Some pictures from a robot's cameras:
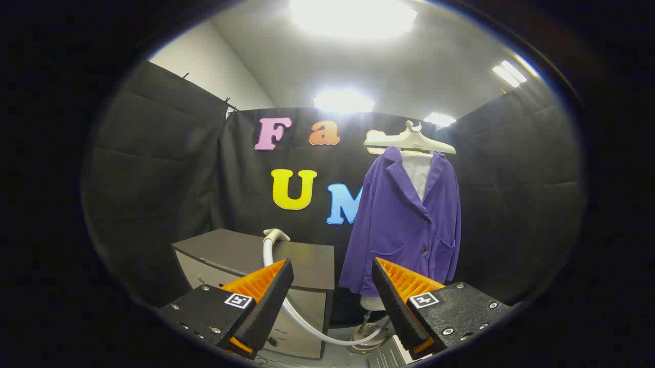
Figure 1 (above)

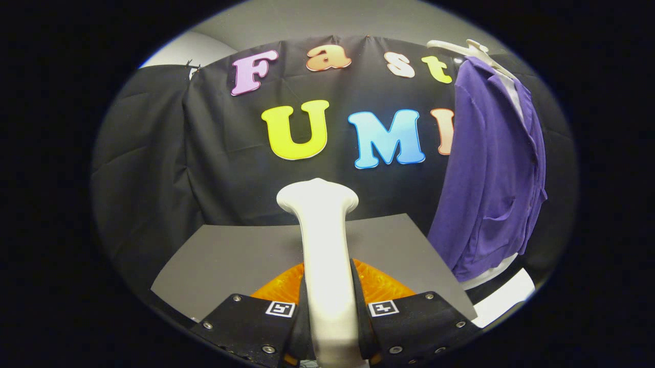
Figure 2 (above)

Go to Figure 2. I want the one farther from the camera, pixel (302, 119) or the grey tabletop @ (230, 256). Looks like pixel (302, 119).
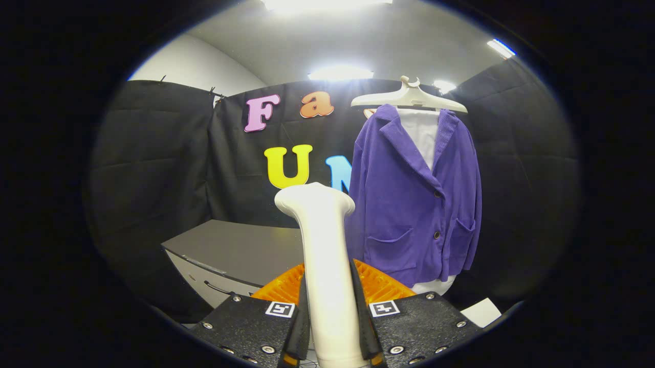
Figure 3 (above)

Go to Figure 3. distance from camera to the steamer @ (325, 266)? I'd estimate 10.8 cm.
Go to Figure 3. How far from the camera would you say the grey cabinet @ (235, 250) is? Roughly 37.0 cm.
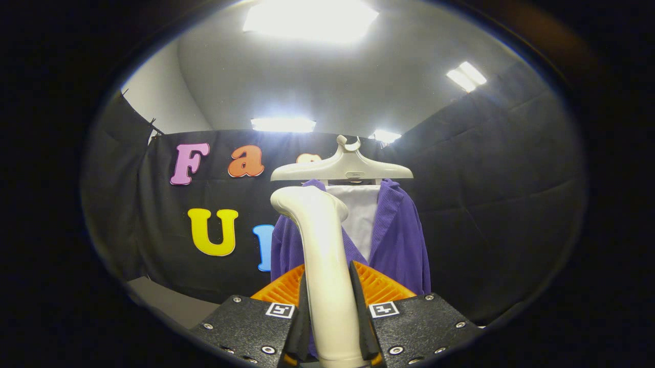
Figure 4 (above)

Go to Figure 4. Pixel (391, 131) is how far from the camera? 316.1 cm or so.
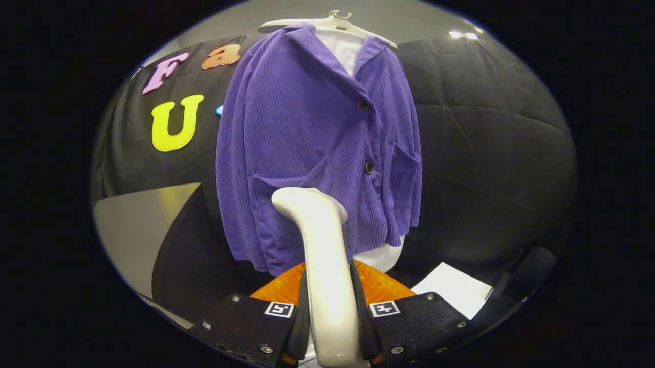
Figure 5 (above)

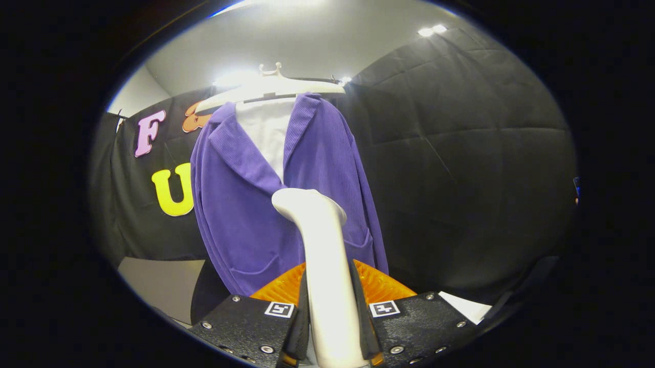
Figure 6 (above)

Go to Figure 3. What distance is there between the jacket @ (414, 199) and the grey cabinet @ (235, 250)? 49.1 cm or so.
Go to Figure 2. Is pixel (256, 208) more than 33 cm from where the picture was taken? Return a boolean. True
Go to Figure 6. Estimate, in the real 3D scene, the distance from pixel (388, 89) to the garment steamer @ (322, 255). Around 90.1 cm.
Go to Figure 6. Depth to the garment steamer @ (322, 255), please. About 11.4 cm.
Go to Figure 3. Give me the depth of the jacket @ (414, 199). The camera is 38.1 cm from the jacket @ (414, 199).
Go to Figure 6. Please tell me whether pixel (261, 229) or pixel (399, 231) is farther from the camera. I'd go with pixel (399, 231).
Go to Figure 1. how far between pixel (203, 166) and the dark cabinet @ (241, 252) Just about 89.3 cm.
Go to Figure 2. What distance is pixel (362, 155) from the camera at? The depth is 75.8 cm.
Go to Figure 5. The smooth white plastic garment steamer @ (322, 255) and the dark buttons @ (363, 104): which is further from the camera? That would be the dark buttons.
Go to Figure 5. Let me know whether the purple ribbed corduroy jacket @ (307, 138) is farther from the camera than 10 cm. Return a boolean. True
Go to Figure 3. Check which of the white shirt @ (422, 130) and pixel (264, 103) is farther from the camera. Pixel (264, 103) sits farther back.
